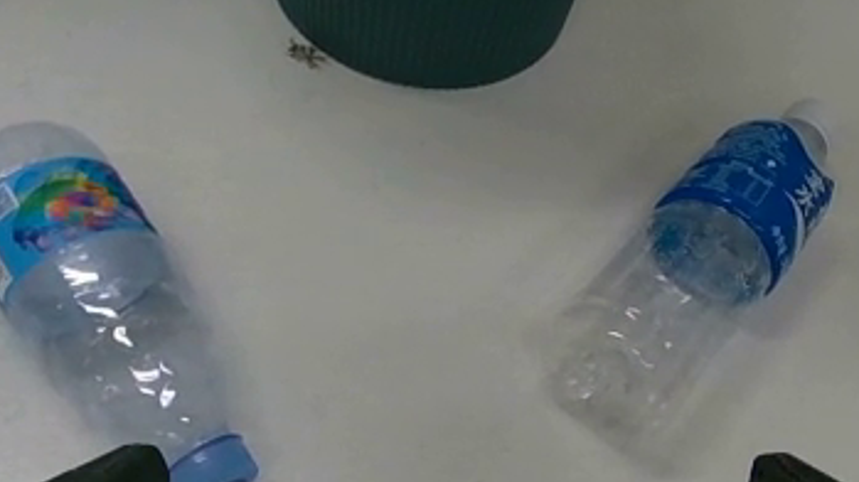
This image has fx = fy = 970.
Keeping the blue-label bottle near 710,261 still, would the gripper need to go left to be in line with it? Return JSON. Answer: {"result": false}
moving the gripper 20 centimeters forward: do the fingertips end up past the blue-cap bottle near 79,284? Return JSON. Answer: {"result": true}
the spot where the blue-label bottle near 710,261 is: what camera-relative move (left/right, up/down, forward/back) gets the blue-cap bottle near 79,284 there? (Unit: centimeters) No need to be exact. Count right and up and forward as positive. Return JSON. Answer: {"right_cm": 25, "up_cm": 2, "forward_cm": 8}
